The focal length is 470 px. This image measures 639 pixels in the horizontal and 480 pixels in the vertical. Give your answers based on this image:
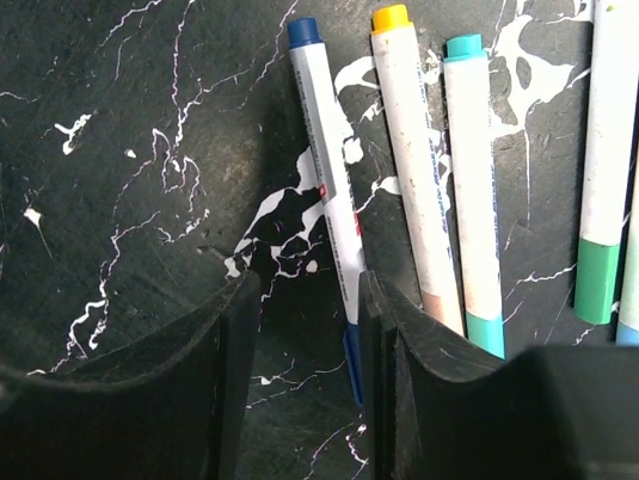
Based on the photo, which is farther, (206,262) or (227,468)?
(206,262)

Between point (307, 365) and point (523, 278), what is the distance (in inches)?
3.40

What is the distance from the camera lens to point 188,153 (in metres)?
0.156

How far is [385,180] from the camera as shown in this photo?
0.157 metres

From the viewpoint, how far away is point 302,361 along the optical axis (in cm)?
18.1

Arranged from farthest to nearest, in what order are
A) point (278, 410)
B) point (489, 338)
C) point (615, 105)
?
1. point (278, 410)
2. point (489, 338)
3. point (615, 105)

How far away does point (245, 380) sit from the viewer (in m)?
0.122

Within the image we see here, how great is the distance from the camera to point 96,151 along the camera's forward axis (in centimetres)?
15.7

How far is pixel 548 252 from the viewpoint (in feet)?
0.537

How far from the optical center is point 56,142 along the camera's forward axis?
0.511 feet

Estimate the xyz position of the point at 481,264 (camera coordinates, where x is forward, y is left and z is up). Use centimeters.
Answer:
(15.7, -5.5, -0.8)

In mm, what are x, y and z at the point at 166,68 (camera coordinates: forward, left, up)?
(147, 48, 54)

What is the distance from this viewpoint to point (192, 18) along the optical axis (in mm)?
142

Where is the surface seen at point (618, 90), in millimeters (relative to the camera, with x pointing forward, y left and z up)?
(138, -91, 46)

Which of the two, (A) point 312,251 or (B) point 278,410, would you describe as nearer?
(A) point 312,251

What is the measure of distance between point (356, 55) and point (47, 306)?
0.143 meters

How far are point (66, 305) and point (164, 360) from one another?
118 mm

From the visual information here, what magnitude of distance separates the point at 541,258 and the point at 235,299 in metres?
0.111

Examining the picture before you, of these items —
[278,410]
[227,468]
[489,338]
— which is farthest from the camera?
[278,410]

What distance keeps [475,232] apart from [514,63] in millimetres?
55

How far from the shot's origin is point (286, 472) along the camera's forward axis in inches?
7.83

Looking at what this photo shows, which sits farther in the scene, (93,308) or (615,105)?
(93,308)

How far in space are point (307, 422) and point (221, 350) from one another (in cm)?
11.0
